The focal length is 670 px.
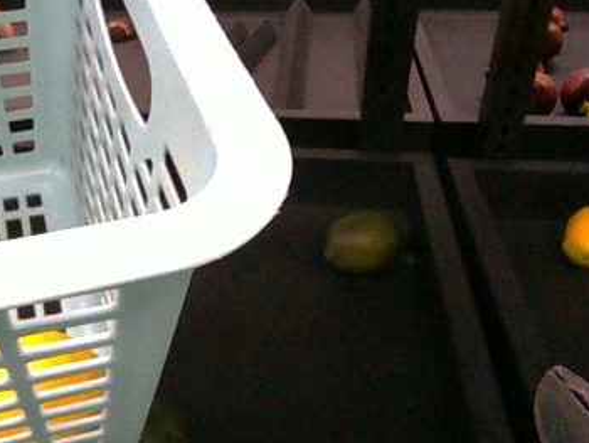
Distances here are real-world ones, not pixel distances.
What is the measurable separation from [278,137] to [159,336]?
7.3 centimetres

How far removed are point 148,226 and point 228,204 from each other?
0.019m

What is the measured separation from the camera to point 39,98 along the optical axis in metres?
0.372

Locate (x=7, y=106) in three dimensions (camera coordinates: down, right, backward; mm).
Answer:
(-68, -170, -381)

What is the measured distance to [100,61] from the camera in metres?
0.285

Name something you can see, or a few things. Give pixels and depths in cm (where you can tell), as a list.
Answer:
- black divider (458, 265)
- yellow-green round fruit (360, 240): 73.6 cm
- basket (172, 214): 14.7 cm

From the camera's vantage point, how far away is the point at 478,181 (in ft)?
2.830

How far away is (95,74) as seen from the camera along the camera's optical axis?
11.64 inches

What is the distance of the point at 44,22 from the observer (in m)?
0.346

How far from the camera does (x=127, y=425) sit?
0.273 m

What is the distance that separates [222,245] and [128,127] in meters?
0.120

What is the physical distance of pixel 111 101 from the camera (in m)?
0.267

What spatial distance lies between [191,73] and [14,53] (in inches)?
9.12

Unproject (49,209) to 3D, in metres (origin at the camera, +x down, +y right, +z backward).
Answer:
(-0.007, -0.145, -0.384)

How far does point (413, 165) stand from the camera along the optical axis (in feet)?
2.806
